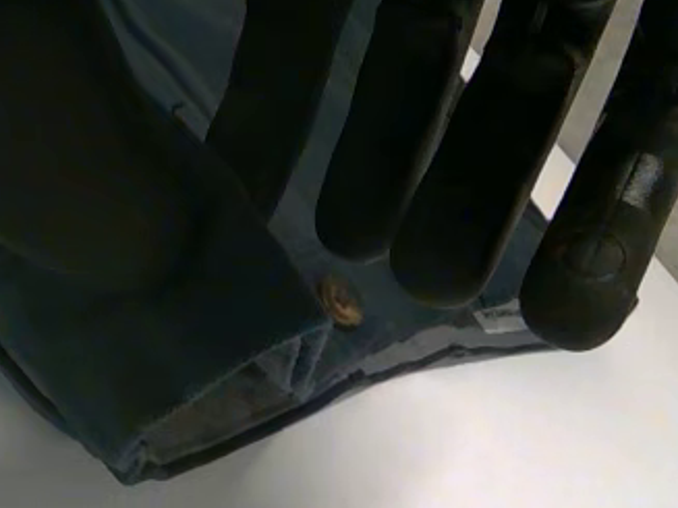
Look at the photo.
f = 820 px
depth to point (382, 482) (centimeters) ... 24.7
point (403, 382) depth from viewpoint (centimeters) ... 29.6
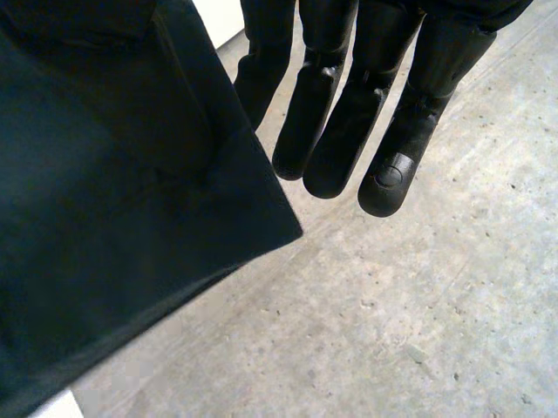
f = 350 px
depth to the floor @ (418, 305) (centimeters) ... 64.9
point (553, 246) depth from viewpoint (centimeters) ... 64.4
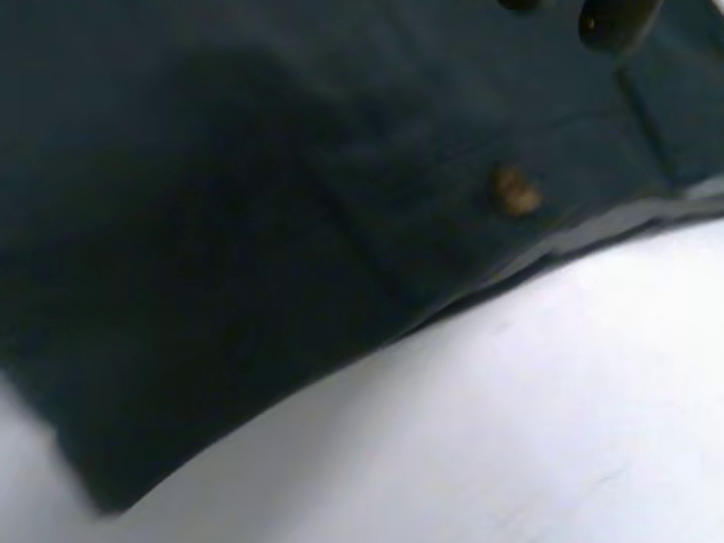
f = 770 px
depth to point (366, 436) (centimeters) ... 19.8
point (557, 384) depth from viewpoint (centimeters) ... 23.9
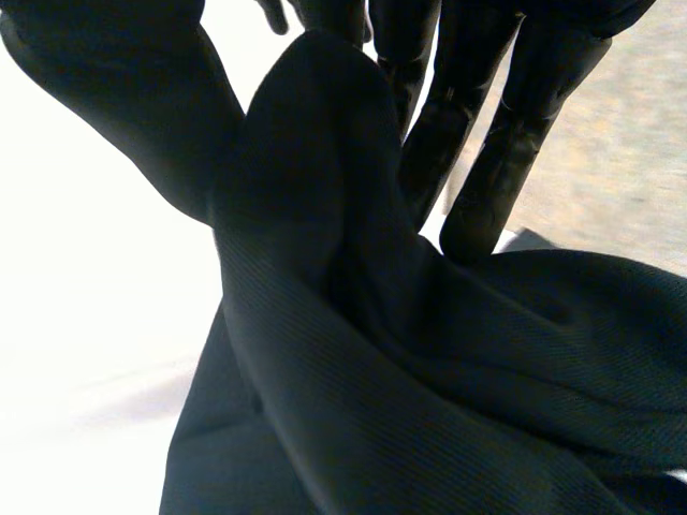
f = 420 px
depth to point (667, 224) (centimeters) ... 58.3
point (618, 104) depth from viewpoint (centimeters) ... 61.0
